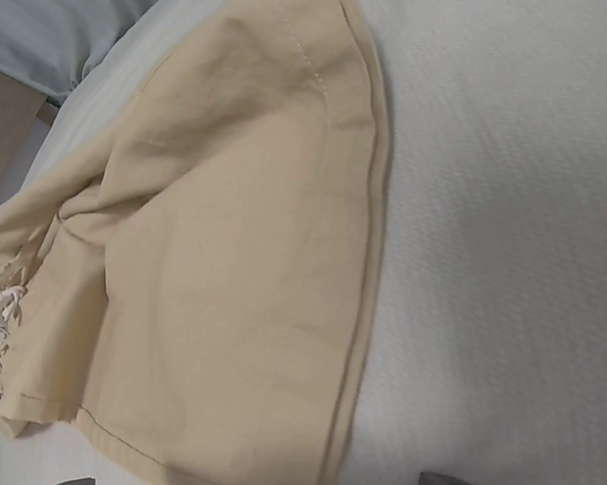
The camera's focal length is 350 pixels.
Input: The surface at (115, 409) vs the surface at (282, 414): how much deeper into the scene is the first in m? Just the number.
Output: 0.045
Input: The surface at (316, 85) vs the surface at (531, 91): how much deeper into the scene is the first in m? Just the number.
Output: 0.043
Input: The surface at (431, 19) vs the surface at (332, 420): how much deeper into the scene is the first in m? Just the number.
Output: 0.048
